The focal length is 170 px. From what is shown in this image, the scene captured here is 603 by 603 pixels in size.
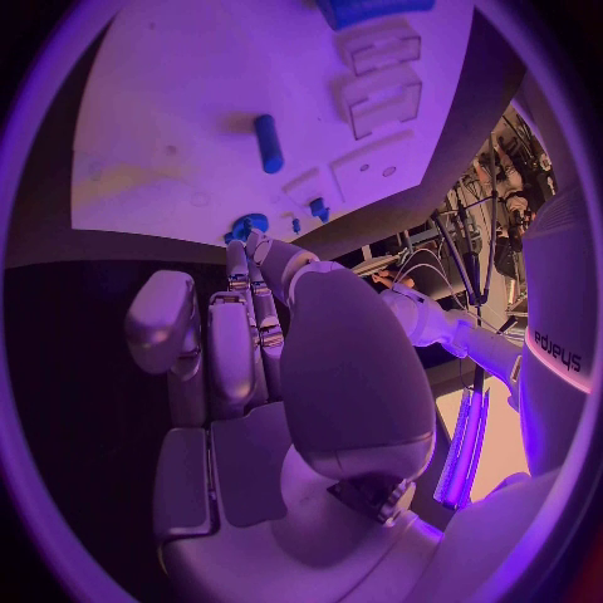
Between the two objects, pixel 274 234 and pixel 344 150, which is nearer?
pixel 344 150

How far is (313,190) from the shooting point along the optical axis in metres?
0.223

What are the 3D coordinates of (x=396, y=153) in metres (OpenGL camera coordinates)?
(0.133, 0.159, -0.171)

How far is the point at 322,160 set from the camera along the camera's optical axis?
17.4 centimetres

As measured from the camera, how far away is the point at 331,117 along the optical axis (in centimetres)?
12.1

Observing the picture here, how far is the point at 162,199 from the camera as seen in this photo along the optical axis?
0.448 ft

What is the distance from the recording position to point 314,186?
0.217m

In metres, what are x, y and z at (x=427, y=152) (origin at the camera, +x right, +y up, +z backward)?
(0.201, 0.184, -0.175)

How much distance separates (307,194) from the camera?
0.229 m

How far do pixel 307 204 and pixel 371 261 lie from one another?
1.522 metres

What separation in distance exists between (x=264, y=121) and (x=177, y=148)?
7.4cm

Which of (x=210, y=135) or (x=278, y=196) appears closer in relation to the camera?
(x=210, y=135)

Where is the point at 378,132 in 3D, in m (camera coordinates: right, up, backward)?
(0.091, 0.152, -0.141)

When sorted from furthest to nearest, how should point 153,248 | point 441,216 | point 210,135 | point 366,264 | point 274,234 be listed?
point 366,264 > point 441,216 > point 274,234 > point 153,248 > point 210,135

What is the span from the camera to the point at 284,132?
0.127 m

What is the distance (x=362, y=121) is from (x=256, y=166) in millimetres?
111

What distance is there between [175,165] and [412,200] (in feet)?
1.561

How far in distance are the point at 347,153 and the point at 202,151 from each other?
160 mm

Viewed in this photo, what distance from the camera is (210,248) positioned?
0.959 feet

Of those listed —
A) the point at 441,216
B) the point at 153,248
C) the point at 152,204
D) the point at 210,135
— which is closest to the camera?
the point at 210,135

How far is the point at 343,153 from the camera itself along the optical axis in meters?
0.171

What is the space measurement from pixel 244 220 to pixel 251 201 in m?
0.030

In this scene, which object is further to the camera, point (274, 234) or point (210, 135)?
point (274, 234)
